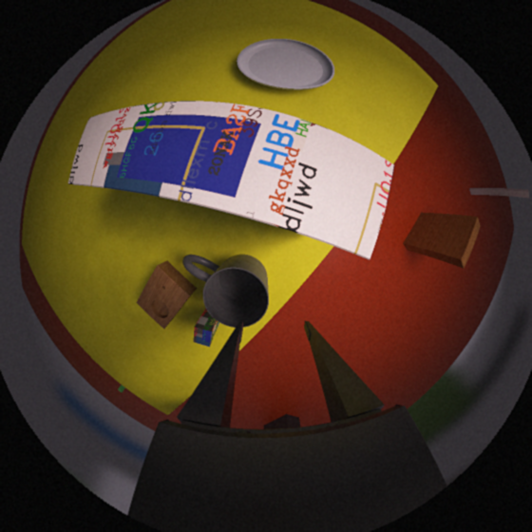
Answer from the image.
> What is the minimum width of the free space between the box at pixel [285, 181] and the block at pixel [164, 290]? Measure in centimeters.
9.2
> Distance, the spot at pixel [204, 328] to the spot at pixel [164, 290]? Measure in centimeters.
8.0
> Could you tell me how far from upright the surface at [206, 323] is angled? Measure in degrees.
0
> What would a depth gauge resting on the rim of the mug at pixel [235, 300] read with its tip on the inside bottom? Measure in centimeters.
6.8
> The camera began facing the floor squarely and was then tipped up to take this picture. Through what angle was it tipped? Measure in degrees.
15
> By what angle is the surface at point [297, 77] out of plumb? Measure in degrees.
90
